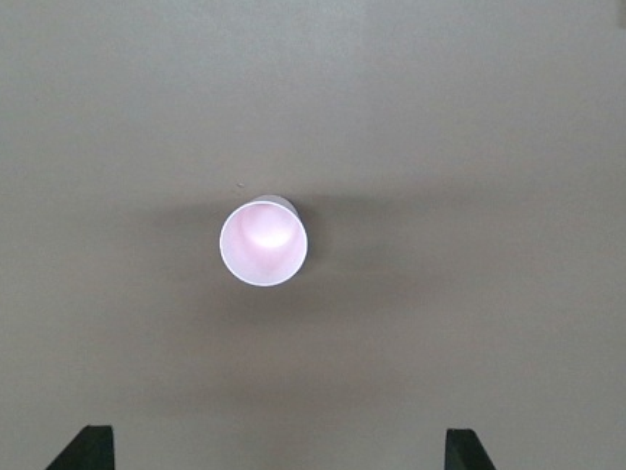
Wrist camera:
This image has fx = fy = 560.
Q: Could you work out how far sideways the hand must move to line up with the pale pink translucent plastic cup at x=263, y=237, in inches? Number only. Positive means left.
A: 1.7
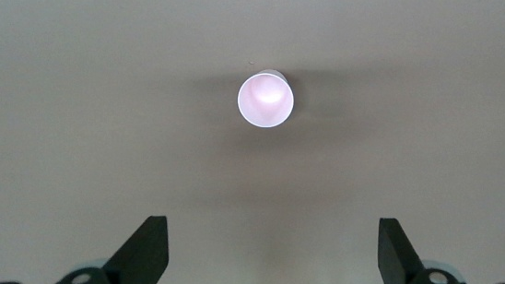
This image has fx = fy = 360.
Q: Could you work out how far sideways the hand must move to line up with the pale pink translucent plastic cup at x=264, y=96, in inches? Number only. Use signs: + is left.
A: 1.6
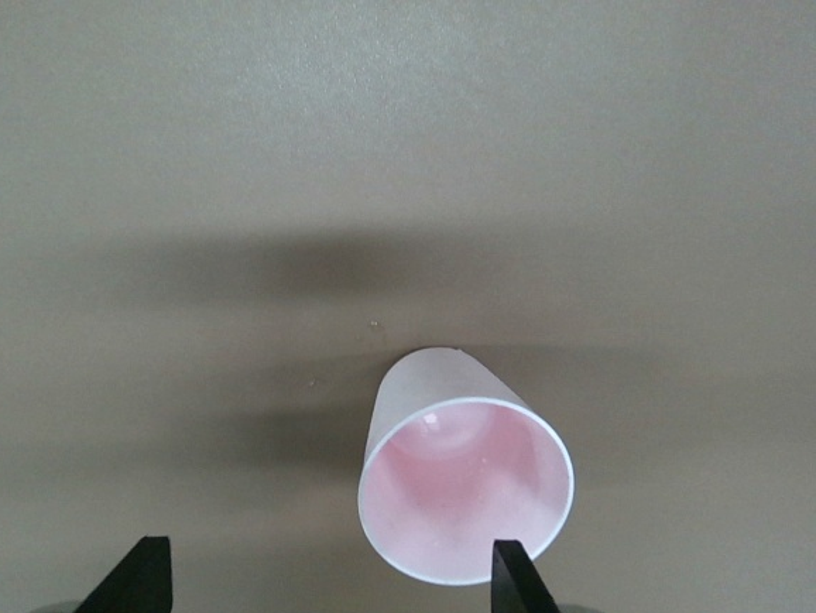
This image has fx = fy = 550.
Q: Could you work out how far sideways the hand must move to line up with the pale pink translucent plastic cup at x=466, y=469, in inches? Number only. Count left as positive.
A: -2.2
